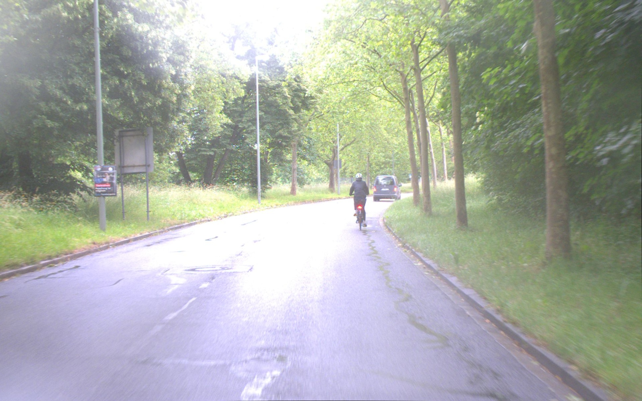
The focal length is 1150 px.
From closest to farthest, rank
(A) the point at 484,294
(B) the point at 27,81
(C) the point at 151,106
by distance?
(A) the point at 484,294, (B) the point at 27,81, (C) the point at 151,106

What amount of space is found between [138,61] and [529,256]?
23.7m

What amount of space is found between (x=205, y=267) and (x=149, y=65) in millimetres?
17869

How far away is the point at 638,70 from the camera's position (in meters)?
17.1

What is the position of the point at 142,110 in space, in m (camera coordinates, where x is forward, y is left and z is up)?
(38.16, 5.86, 2.86)

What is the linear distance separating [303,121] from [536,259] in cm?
6005

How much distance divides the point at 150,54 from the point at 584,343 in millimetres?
29878

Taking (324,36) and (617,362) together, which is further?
(324,36)

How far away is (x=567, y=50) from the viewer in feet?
52.8

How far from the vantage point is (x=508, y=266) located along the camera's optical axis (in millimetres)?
17728

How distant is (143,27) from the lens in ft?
121

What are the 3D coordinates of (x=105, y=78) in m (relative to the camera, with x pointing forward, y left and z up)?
(36.48, 6.80, 3.74)

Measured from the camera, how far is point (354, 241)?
29.1 m

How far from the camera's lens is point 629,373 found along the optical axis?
7670 millimetres

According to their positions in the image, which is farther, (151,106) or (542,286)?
(151,106)

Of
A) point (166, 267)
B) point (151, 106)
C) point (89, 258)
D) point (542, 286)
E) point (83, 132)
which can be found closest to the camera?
point (542, 286)

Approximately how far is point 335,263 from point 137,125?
881 inches

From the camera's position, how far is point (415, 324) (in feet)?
40.6

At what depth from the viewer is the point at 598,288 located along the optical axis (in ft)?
42.1

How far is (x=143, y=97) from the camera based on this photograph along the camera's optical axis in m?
37.0

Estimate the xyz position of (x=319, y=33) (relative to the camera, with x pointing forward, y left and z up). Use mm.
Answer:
(44340, -38, 6259)

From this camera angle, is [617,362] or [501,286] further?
[501,286]

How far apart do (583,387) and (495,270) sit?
24.0ft
